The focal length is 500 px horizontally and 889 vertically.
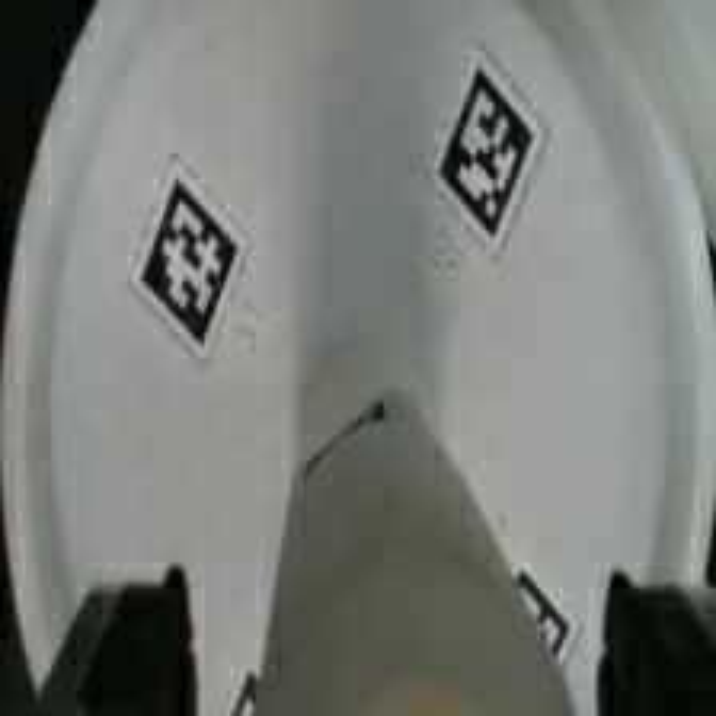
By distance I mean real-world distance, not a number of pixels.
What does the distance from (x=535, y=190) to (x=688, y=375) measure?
0.177 feet

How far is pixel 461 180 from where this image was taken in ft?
0.491

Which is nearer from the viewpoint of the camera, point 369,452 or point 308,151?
point 369,452

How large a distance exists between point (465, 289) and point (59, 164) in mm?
119

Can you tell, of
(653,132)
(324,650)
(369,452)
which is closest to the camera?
(324,650)

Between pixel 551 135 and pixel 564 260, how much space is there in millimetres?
21

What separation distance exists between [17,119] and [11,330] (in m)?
0.034

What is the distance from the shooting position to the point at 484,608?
0.203 feet

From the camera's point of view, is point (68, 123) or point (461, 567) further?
point (68, 123)

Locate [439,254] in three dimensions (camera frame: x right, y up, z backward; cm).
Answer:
(2.3, 1.7, -15.2)

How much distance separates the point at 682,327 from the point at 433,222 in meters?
0.074

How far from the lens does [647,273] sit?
0.490 feet

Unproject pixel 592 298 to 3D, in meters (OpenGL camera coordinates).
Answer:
(0.070, 0.009, -0.154)

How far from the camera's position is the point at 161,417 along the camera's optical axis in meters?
0.153

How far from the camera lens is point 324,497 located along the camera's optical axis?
0.085m

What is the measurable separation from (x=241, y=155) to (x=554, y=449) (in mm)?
108

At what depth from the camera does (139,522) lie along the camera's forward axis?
15.6 cm

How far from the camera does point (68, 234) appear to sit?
146 millimetres

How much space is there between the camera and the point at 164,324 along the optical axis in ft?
0.493

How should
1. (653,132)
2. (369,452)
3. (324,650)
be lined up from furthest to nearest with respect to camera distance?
1. (653,132)
2. (369,452)
3. (324,650)

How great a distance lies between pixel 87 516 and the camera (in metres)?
0.155

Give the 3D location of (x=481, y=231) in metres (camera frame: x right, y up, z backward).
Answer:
(0.035, 0.020, -0.151)
